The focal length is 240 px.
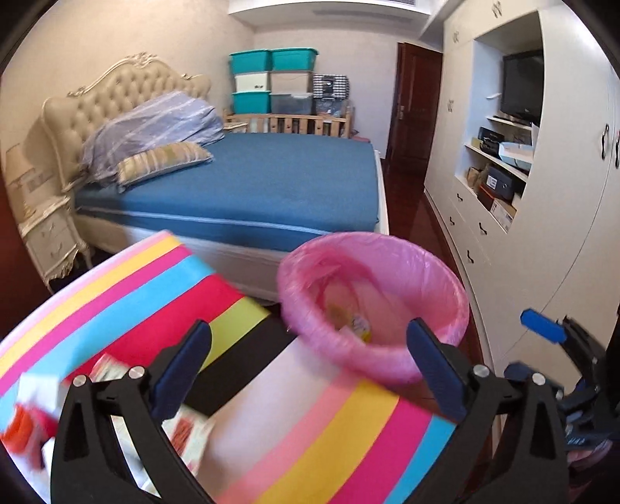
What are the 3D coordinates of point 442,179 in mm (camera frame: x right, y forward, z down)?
(1267, 1969, -731)

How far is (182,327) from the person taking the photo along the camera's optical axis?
0.237m

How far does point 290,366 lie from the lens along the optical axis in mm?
214

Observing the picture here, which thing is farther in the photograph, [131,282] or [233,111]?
[233,111]

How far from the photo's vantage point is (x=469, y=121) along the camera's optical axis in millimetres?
1370

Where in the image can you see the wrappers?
(35, 411)

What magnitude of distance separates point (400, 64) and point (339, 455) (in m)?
4.051

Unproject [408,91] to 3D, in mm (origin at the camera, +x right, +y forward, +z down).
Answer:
(1446, 2714, -2421)

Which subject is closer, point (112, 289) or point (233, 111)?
point (112, 289)

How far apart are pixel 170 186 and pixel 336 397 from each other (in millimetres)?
1069

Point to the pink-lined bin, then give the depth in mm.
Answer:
[372,306], 403 mm

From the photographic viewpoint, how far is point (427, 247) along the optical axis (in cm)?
178.3

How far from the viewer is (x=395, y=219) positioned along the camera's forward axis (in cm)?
211.3

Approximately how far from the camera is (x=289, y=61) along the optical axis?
7.589 feet

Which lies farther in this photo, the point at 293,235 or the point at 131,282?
the point at 293,235

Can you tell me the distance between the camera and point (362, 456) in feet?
0.468

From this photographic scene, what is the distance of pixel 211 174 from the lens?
103.0cm

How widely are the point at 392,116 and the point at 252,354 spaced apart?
12.908ft

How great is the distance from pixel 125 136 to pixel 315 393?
1.736 m
